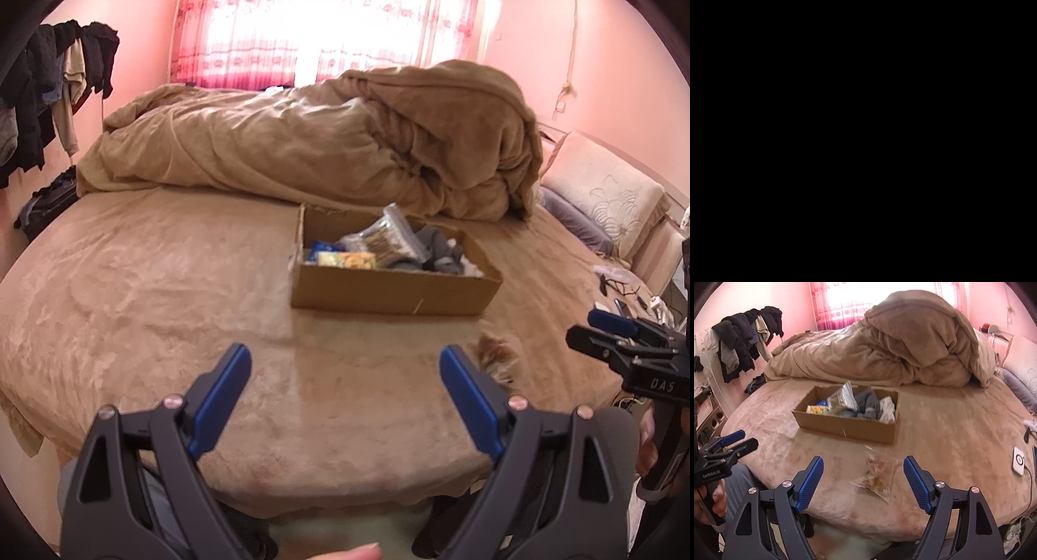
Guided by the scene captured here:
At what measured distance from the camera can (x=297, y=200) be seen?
485 millimetres

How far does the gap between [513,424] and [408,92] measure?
1.691 ft

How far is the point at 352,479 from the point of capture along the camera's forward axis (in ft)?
0.586

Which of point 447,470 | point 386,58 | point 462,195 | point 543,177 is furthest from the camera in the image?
point 386,58

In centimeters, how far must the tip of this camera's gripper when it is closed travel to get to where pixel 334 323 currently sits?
15.3

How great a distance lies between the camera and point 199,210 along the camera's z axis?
42.6 centimetres

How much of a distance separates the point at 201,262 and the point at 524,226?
0.871m

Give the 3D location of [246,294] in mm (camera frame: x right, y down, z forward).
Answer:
(-110, 18, 288)

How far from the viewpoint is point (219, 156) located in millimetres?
447

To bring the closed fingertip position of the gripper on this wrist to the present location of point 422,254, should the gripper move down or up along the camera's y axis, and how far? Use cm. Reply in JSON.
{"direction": "up", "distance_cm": 6.5}

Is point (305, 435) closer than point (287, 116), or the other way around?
point (305, 435)

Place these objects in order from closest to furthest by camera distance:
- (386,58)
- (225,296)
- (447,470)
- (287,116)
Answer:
1. (447,470)
2. (225,296)
3. (287,116)
4. (386,58)

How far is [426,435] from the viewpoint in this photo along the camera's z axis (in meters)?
0.211

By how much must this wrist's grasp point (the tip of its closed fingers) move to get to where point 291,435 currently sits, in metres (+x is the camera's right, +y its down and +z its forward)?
(-0.044, 0.098, 0.063)

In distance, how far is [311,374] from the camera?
0.236 m

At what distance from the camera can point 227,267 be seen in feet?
1.042

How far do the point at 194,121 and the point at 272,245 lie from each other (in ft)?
1.232

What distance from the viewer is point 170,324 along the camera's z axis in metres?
0.237

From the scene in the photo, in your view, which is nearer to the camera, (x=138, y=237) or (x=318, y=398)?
(x=318, y=398)

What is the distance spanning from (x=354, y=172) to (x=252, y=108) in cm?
34.1

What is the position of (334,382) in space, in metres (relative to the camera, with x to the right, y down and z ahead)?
(-0.008, 0.097, 0.235)

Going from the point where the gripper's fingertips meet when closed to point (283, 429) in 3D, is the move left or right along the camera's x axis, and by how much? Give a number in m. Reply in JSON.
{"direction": "left", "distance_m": 0.050}

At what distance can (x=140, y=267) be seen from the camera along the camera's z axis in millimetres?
286

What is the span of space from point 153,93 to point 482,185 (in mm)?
941

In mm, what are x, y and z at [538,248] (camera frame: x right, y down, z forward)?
(537, -81, 578)

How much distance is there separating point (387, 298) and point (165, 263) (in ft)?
0.962

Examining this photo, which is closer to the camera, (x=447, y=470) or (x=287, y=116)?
(x=447, y=470)
